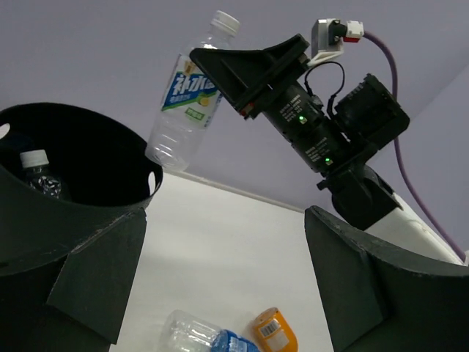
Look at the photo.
So in this frame, is the gripper off to the right or the left of the black bin at (70, 253)?
right
Is the black bin at (70, 253) located up or down from the white-blue label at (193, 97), as seen in the picture?
down
What depth direction, closer to the camera or farther from it, takes the black bin at (70, 253) to the white-blue label?
farther
In this photo, is the gripper on the left or the right side of the white-blue label?
right
